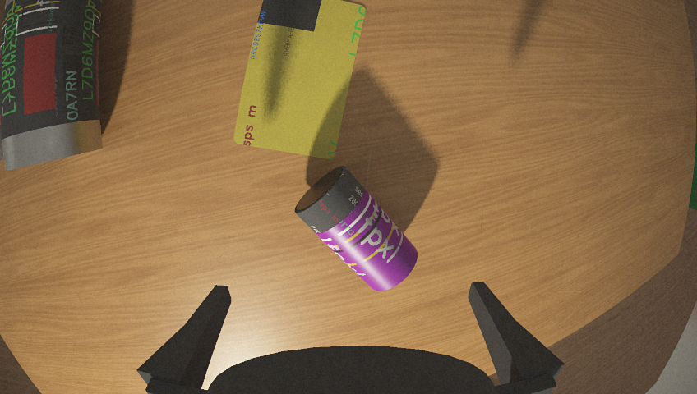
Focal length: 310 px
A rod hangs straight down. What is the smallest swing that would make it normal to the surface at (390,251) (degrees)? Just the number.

21

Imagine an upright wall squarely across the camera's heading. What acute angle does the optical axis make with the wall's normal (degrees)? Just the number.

72

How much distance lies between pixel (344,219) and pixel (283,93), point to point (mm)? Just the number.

71

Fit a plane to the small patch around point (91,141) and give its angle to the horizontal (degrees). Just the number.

89

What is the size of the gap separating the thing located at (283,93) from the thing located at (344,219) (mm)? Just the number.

6

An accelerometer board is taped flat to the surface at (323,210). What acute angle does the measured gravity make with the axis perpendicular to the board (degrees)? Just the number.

12

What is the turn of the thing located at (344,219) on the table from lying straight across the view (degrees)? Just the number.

50

